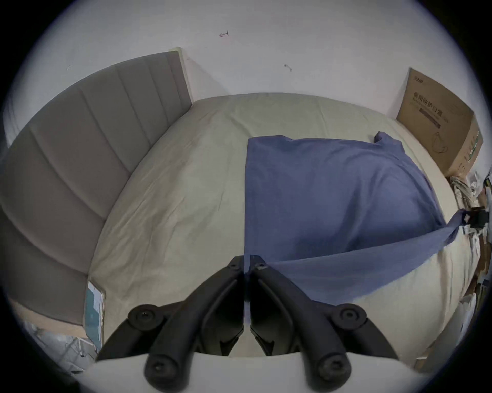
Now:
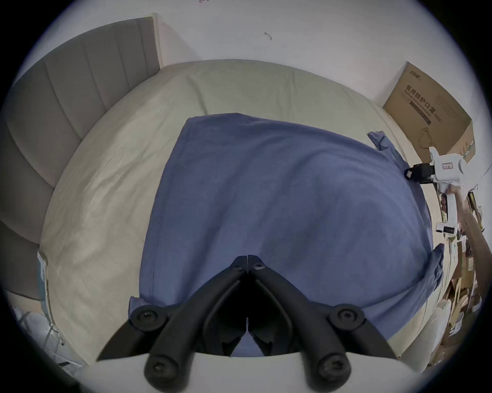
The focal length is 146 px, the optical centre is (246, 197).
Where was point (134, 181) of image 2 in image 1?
[221, 223]
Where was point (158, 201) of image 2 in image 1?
[252, 240]
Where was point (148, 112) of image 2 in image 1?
[207, 154]
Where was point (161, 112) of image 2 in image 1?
[222, 156]
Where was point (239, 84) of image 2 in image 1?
[281, 125]
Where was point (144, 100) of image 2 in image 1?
[195, 140]
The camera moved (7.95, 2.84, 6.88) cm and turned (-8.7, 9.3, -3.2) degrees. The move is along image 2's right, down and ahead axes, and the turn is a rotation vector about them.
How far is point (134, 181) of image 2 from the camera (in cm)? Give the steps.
Same point in image 1: (221, 223)
Lens distortion: too large to triangulate
Estimated depth: about 17.1 cm
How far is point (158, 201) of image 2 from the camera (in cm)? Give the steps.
Same point in image 1: (252, 240)
Lens distortion: too large to triangulate
Estimated depth: about 16.1 cm
